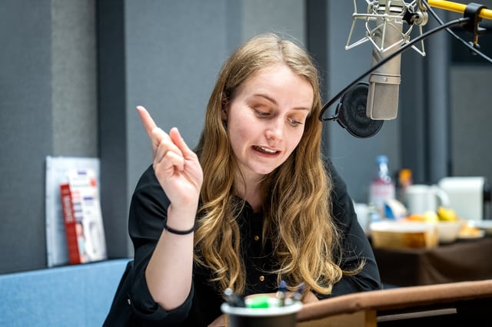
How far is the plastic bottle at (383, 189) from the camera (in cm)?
345.1
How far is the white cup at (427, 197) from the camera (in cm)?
347.1
